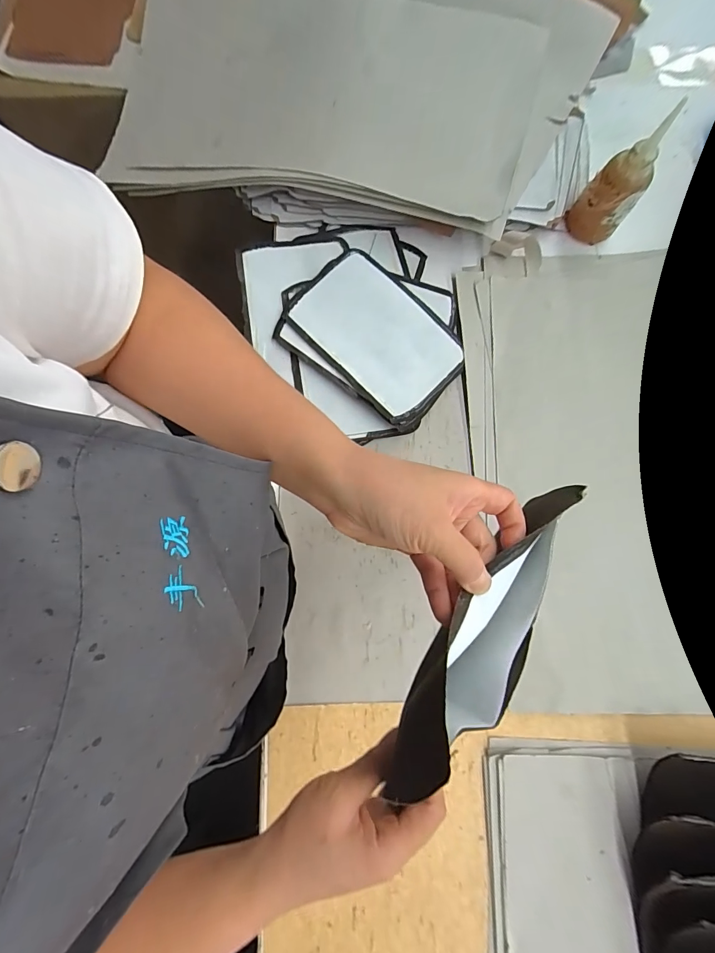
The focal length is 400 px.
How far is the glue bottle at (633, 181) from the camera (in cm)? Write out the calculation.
Edges: (687, 99), (572, 239)
Physical size ~ 21.8 cm
Size in pixels = sqrt((687 - 572)**2 + (239 - 99)**2) = 181 px
Depth = focal length * physical size / size in pixels = 400 * 21.8 / 181 = 48.2 cm
